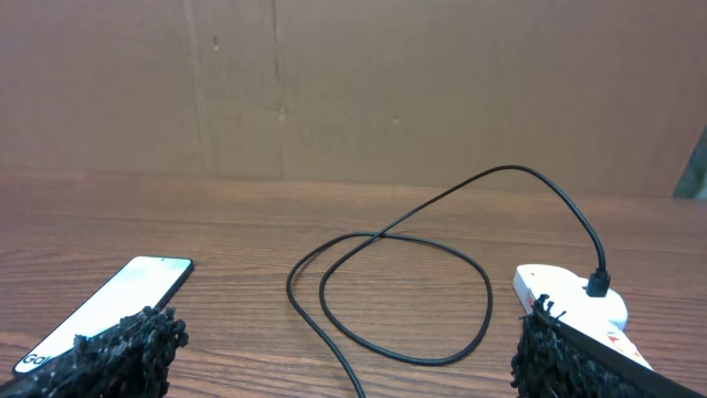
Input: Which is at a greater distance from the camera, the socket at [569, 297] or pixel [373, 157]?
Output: Pixel [373, 157]
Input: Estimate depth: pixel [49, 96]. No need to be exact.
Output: 63 centimeters
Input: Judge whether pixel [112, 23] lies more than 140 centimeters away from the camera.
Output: Nope
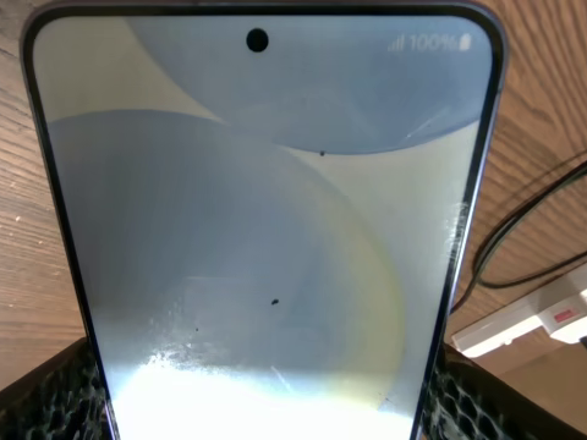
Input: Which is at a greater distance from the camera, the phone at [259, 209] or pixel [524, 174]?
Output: Pixel [524, 174]
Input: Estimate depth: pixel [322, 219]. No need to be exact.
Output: 7 centimeters
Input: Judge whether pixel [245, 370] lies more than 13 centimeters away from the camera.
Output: Nope
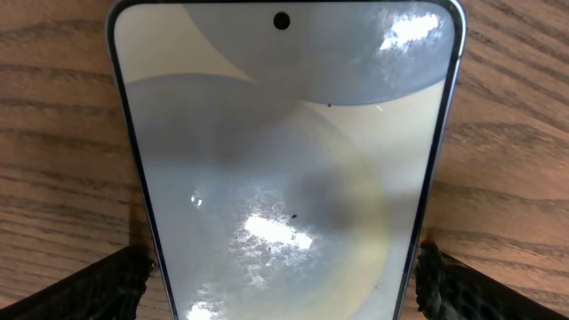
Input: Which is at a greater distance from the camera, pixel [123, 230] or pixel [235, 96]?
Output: Pixel [123, 230]
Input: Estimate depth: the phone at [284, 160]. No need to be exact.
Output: 7 centimeters
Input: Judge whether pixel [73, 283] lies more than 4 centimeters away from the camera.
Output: Yep
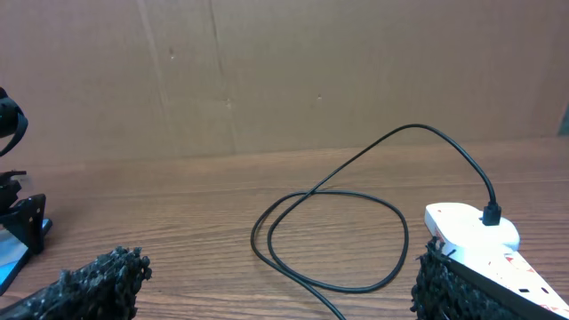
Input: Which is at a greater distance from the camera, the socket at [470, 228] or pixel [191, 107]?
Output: Pixel [191, 107]
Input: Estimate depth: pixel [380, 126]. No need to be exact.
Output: 60 centimeters
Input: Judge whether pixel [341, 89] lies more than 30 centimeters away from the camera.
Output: Yep
